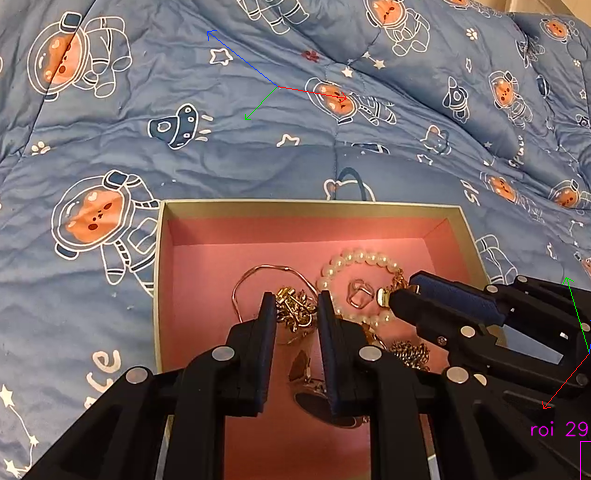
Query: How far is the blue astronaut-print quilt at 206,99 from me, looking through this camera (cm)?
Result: 23.8
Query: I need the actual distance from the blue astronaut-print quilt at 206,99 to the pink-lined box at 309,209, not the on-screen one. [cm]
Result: 16.8
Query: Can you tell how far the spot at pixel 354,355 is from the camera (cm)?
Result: 8.0
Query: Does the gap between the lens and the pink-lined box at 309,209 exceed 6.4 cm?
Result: Yes
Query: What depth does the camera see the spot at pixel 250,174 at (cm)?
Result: 21.4
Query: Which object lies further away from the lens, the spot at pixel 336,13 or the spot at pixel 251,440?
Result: spot at pixel 336,13
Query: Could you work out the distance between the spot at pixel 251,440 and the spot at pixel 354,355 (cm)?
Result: 9.8
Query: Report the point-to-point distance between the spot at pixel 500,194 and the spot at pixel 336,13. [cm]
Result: 30.8
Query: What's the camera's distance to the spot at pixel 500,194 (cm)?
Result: 30.8
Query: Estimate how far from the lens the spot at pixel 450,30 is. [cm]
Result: 28.1
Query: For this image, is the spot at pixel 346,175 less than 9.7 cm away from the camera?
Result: No
